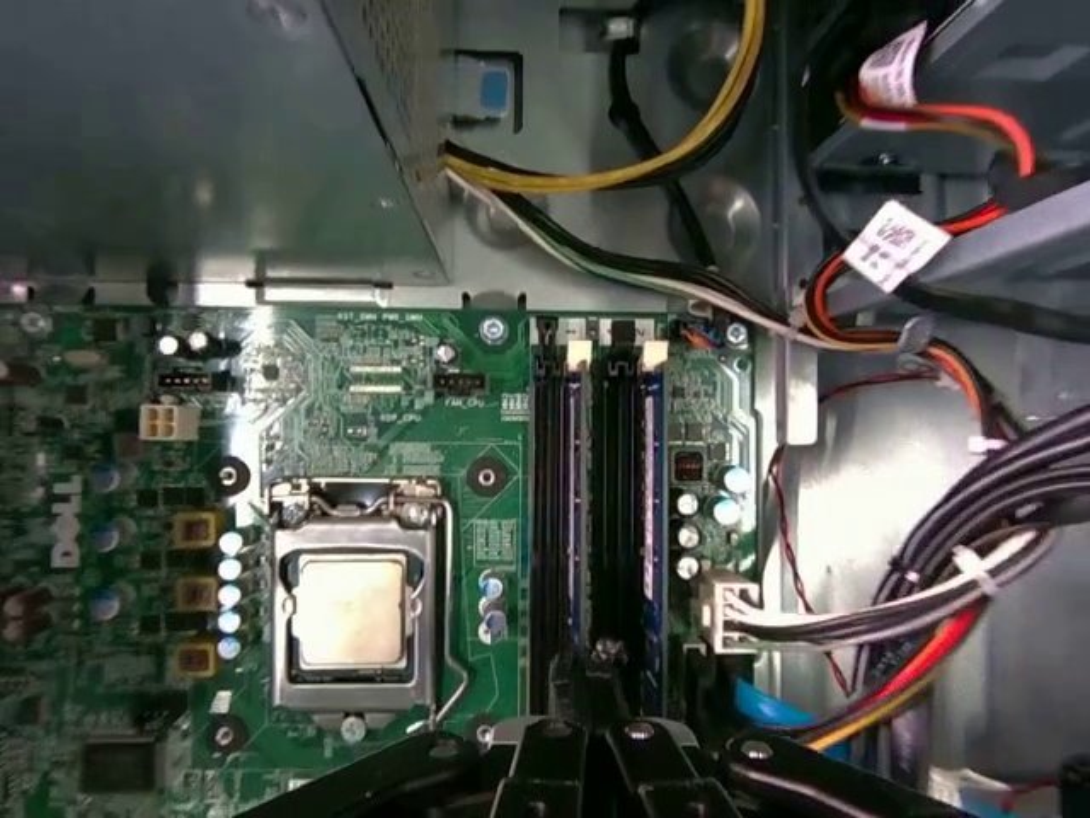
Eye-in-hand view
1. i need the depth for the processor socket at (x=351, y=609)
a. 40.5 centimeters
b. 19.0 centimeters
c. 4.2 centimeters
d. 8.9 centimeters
b.
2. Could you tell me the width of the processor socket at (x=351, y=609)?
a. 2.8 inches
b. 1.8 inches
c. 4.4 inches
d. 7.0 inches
b.
